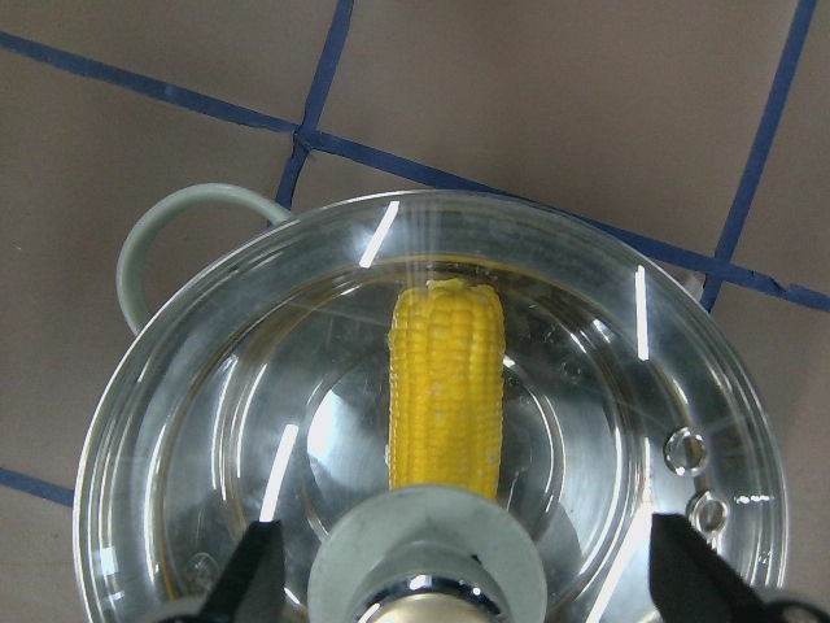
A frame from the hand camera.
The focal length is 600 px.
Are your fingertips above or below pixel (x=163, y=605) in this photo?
Above.
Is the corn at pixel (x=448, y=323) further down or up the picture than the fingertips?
Up.
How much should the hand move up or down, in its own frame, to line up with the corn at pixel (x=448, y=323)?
4.3 cm up.
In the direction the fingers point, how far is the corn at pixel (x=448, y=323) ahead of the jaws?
Roughly 8.7 cm.
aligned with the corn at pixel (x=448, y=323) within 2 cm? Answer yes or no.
No.
